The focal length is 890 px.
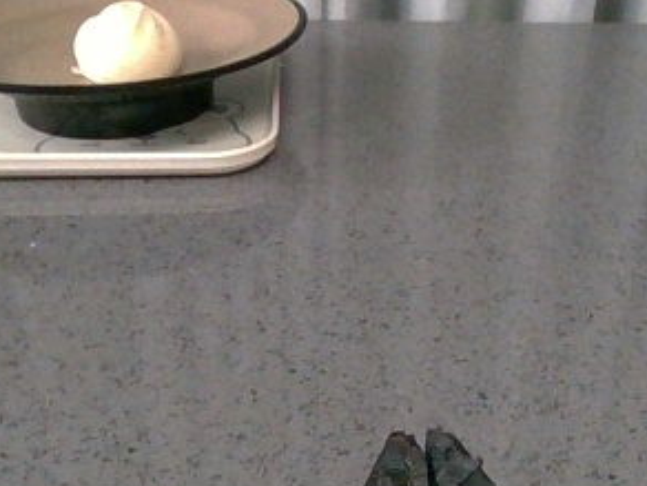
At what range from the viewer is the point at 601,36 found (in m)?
0.678

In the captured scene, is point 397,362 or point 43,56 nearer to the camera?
point 397,362

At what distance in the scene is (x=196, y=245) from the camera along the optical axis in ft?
1.261

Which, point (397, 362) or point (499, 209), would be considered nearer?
point (397, 362)

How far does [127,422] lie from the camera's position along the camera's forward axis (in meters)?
0.282

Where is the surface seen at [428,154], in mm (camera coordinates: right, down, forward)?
(56, -47, 475)

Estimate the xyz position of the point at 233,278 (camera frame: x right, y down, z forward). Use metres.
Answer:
(-0.036, 0.015, 0.360)

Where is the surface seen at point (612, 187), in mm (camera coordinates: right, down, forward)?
(145, -28, 441)

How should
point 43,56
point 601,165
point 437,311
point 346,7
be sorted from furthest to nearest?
point 346,7 > point 43,56 > point 601,165 > point 437,311

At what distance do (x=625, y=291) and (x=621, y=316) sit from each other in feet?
0.065

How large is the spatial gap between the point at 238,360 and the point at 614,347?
137 millimetres

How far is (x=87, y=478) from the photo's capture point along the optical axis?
26.0cm

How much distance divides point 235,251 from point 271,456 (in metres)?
0.129

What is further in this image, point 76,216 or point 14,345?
point 76,216

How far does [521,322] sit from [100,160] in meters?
0.223

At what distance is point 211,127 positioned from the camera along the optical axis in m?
0.495

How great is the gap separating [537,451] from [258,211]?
18.8 centimetres

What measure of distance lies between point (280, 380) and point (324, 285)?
0.065m

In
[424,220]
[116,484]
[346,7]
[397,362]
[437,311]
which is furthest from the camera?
[346,7]

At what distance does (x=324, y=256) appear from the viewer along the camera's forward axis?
0.377m

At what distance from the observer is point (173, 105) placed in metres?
0.487

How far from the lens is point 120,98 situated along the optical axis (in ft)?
1.520

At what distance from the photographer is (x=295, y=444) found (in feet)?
0.896
